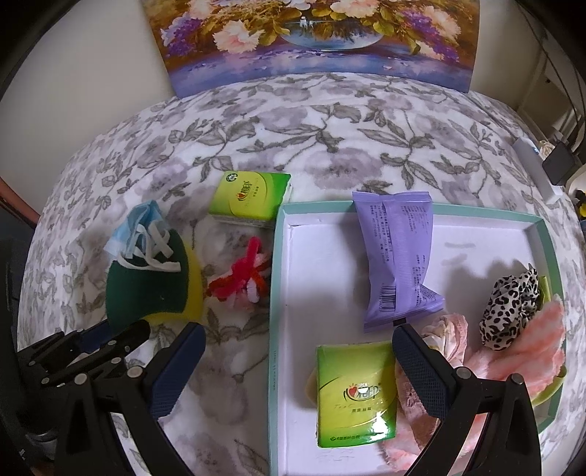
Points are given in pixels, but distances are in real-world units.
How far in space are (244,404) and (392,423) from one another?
0.11 m

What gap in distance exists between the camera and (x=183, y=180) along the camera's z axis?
231 millimetres

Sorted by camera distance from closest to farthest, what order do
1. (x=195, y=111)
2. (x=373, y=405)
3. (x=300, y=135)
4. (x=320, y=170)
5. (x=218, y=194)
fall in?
1. (x=373, y=405)
2. (x=218, y=194)
3. (x=320, y=170)
4. (x=300, y=135)
5. (x=195, y=111)

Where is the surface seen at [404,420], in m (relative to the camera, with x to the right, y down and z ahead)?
(0.064, 0.096, 0.096)

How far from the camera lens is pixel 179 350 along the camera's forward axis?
0.08 meters

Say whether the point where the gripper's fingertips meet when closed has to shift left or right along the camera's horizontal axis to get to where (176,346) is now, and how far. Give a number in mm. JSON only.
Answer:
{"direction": "left", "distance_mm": 51}

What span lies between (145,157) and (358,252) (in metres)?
0.34

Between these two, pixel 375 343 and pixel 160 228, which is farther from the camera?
pixel 160 228

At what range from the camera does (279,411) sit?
0.420 feet

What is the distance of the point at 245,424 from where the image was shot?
0.14 metres

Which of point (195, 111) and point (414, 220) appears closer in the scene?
point (414, 220)

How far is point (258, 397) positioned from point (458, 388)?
13.9cm

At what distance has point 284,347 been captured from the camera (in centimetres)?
15.5

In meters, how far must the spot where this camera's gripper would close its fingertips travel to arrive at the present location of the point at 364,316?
0.05

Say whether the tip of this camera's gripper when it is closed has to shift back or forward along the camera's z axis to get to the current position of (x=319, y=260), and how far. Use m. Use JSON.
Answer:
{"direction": "forward", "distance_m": 0.046}

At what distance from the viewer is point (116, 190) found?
251mm

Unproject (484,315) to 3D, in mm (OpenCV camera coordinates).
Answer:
(152, 47, 131)

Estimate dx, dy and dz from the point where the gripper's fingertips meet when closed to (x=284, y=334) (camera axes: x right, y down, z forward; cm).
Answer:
(-1.0, 1.9, 2.8)

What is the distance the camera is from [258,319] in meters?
0.17

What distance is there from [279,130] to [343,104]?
99 mm

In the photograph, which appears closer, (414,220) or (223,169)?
(414,220)

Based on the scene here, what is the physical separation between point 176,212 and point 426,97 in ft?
1.33

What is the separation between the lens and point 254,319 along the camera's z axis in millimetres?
167

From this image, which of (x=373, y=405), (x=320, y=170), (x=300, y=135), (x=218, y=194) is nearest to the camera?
(x=373, y=405)

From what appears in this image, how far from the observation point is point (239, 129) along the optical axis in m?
0.24

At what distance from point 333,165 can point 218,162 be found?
0.13m

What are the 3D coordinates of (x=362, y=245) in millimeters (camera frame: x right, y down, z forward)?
(52, -10, 176)
